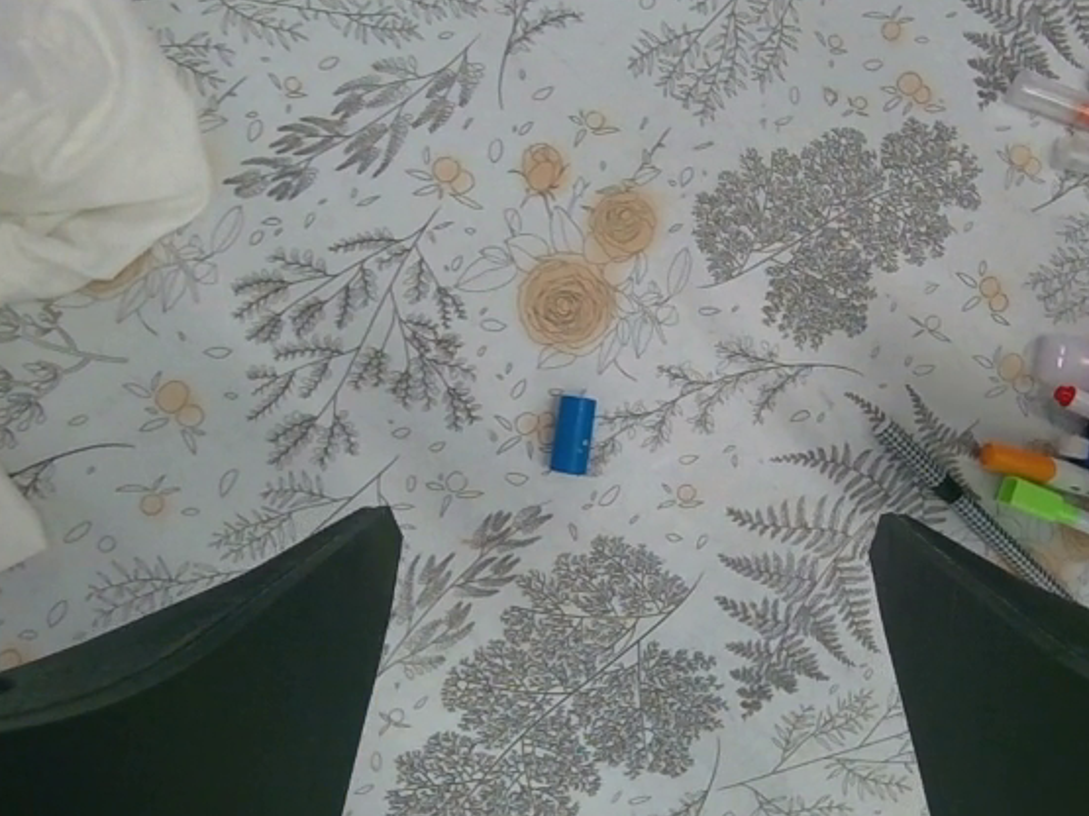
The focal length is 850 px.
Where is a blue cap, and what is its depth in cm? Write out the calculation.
Location: (573, 430)
Opposite edges: (568, 474), (578, 396)
Span in pixels = √((578 − 568)² + (474 − 396)²) = 79 px
Actual span ≈ 3.1 cm
Depth = focal length × actual span ÷ span in pixels = 850 × 3.1 ÷ 79 = 33.4 cm
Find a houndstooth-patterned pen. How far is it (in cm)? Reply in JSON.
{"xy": [925, 469], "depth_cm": 36.5}
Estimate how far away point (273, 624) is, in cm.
9.8
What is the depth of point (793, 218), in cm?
36.0
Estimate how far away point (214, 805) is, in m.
0.086
